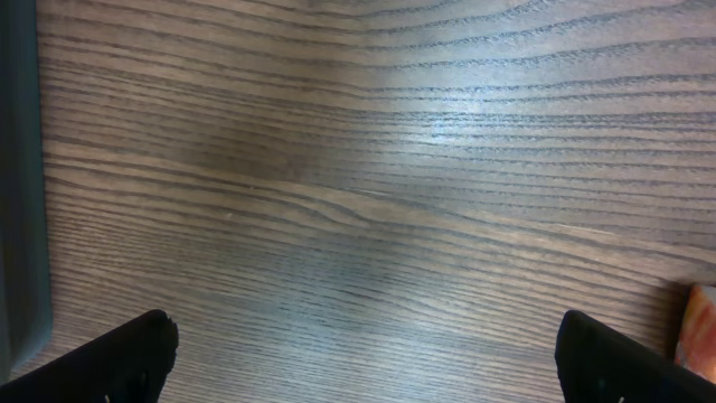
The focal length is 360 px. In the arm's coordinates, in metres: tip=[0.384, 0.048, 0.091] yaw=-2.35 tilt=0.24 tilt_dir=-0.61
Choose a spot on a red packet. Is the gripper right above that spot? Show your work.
Red packet: pixel (697, 337)
Where the gripper would land: (365, 225)
Error right in the image ~ 0.176 m
Error up in the image ~ -0.056 m
Image right, in the arm's axes = (cos(yaw), sin(yaw)) = (cos(-2.35), sin(-2.35)) = (-0.703, -0.711)
Image up, in the arm's axes = (-sin(yaw), cos(yaw)) = (0.711, -0.703)
Move = error right * image right + error up * image up = 0.176 * (-0.703, -0.711) + (-0.056) * (0.711, -0.703) = (-0.164, -0.086) m
Target = tip + move = (0.384, 0.048) + (-0.164, -0.086) = (0.220, -0.038) m
Length of the move = sqrt((-0.164)**2 + (-0.086)**2) = 0.185 m
Lined up (within 0.02 m)? 0.185 >= 0.02, so no
